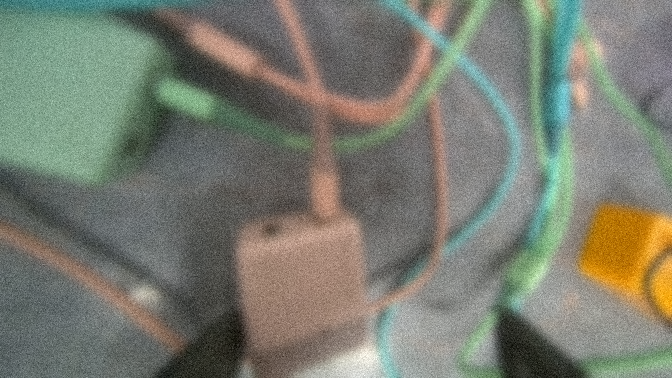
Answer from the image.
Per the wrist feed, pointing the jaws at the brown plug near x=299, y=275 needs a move up.
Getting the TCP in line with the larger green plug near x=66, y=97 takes 0.08 m to the left and 0.07 m up.
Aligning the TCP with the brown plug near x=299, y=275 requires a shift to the left.
